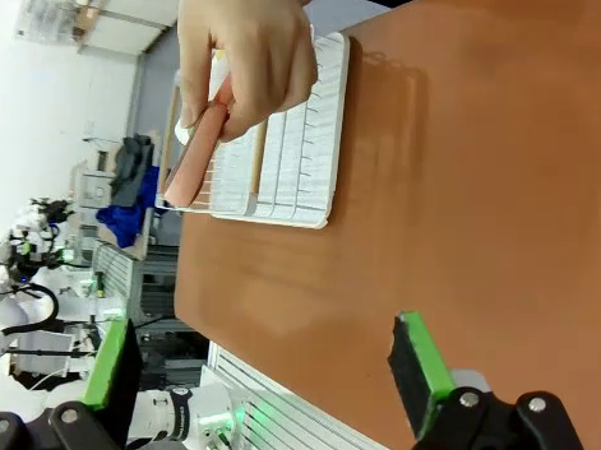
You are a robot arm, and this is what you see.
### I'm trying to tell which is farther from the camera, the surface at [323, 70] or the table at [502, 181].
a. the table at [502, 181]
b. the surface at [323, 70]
b. the surface at [323, 70]

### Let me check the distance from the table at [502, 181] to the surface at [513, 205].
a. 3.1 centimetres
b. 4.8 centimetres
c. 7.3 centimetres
a. 3.1 centimetres

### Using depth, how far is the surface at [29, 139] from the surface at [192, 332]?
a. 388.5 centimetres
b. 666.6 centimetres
a. 388.5 centimetres

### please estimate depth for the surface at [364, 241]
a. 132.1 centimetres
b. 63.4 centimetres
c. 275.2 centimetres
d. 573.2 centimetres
b. 63.4 centimetres

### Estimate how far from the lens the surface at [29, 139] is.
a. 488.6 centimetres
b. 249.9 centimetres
a. 488.6 centimetres

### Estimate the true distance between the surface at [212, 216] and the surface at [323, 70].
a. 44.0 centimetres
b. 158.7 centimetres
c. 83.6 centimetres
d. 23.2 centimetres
a. 44.0 centimetres

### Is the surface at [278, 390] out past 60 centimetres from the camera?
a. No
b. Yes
b. Yes

